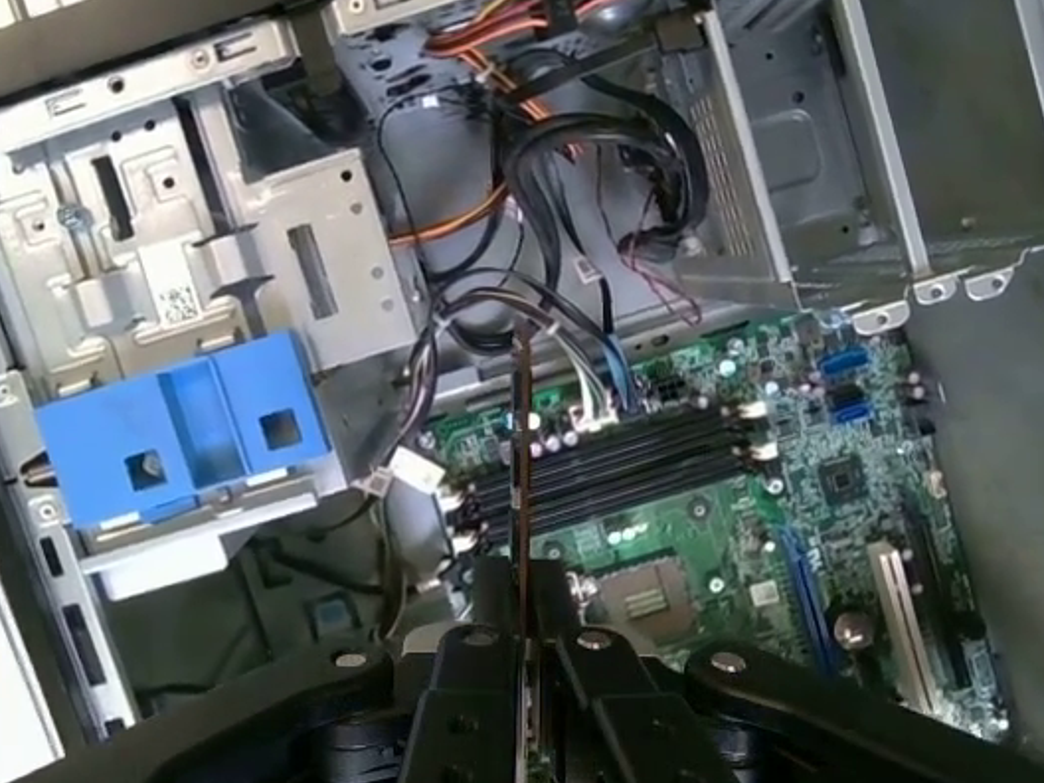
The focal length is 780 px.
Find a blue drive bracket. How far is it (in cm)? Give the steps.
Position in the image: (151, 441)
Edges: (55, 475), (313, 397)
Span in pixels = sqrt((313 - 55)^2 + (475 - 397)^2) = 270 px
Real span ≈ 8.2 cm
Distance = focal length * real span / span in pixels = 780 * 8.2 / 270 = 23.7 cm
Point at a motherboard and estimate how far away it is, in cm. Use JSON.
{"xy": [766, 507], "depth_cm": 38.4}
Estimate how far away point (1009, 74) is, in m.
0.25
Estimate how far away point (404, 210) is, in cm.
33.5
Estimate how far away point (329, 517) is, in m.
0.40
